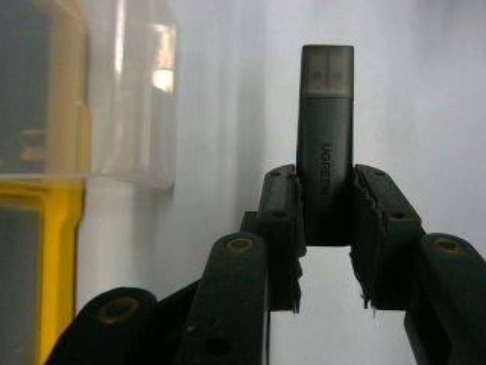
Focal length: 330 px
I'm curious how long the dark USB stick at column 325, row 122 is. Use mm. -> 53 mm
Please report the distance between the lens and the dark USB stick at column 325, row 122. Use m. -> 0.086 m
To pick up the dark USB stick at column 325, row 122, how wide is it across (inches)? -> 0.6 in
